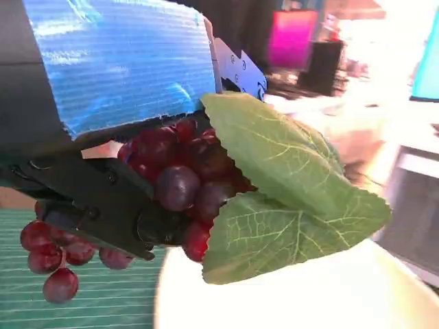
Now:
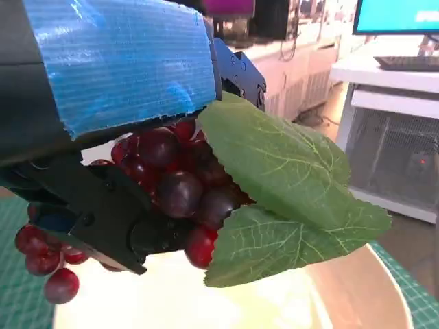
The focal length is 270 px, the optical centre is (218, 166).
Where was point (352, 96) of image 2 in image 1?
[401, 159]
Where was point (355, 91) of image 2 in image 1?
[407, 155]
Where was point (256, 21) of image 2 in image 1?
[305, 76]
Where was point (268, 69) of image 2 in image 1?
[312, 121]
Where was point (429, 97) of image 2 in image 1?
out of view
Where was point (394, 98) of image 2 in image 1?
out of view
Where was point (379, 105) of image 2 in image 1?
[431, 172]
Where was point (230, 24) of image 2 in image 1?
[280, 75]
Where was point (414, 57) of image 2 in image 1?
out of view
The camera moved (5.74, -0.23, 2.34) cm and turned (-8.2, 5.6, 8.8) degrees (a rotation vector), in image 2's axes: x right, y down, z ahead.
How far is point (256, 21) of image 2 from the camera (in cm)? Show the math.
Same point in image 1: (305, 76)
Lens distortion: small
With the camera's turn undone = (305, 76) rotated by (8.2, -5.6, -8.8) degrees = (263, 23)
Parallax in x = 263 - 256 = 7 px, too small to triangulate
Depth ~ 185.5 cm
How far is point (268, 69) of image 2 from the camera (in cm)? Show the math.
Same point in image 1: (312, 121)
Lens distortion: small
With the camera's turn undone = (312, 121) rotated by (8.2, -5.6, -8.8) degrees = (275, 70)
Parallax in x = 275 - 268 = 7 px, too small to triangulate
Depth ~ 183.5 cm
